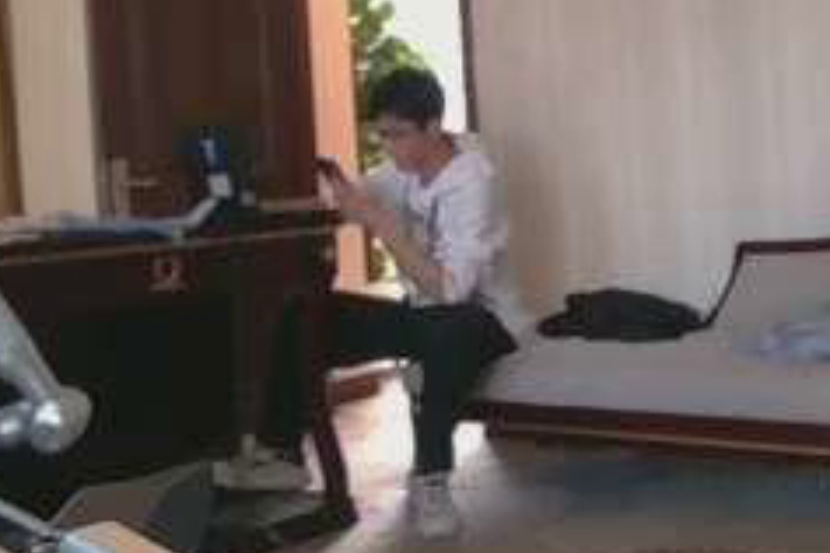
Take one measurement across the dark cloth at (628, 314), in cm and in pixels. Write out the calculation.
True size ≈ 41.8 cm
Endpoints: (563, 310), (702, 320)
Apparent size = sqrt((702 - 563)^2 + (320 - 310)^2) = 139 px
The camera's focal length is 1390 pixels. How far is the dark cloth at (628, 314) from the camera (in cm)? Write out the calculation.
Depth = focal length * true size / apparent size = 1390 * 41.8 / 139 = 418.0 cm
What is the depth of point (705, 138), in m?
4.141
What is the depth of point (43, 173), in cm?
484.4
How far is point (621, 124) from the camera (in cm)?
430.7
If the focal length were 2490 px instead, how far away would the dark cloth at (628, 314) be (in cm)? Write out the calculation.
Depth = focal length * true size / apparent size = 2490 * 41.8 / 139 = 748.8 cm
